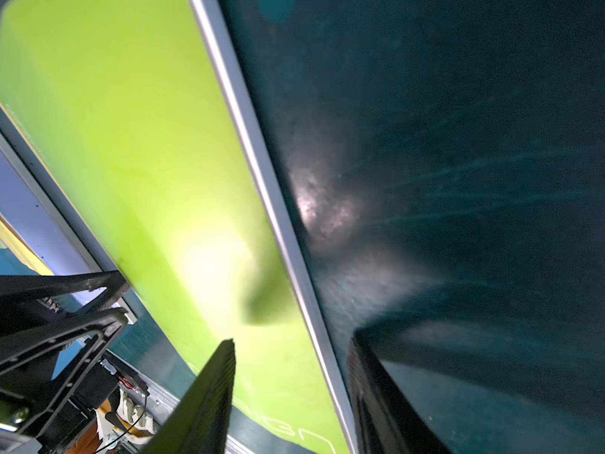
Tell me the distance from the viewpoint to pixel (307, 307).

~88 mm

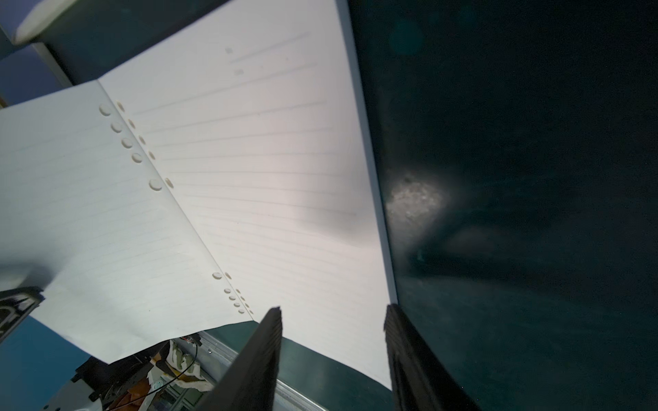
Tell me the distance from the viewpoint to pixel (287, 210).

~111 mm

